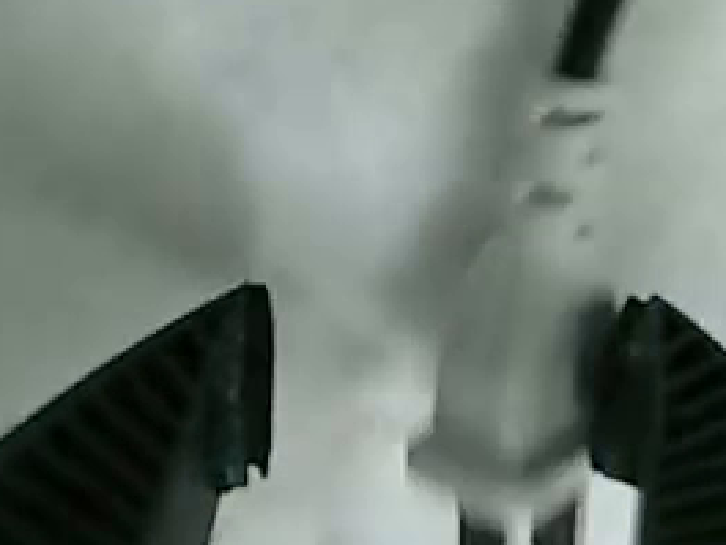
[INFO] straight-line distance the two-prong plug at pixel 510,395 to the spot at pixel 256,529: 0.043 metres.
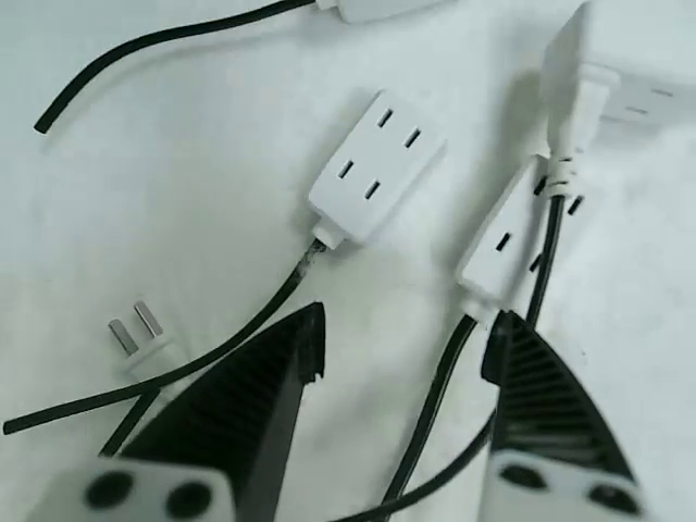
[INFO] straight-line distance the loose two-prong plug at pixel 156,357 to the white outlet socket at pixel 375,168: 0.115 metres.
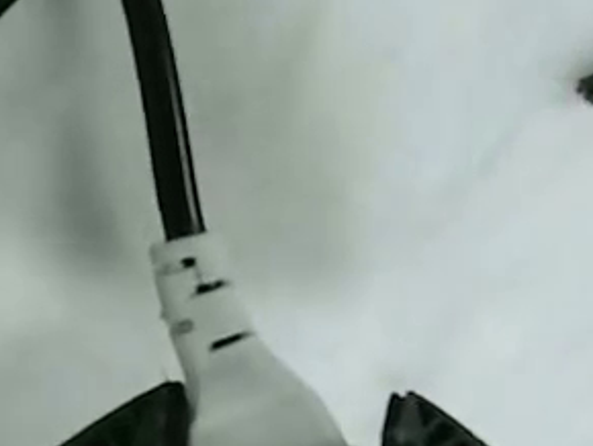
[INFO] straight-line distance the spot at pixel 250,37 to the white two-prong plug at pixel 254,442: 0.056 metres.
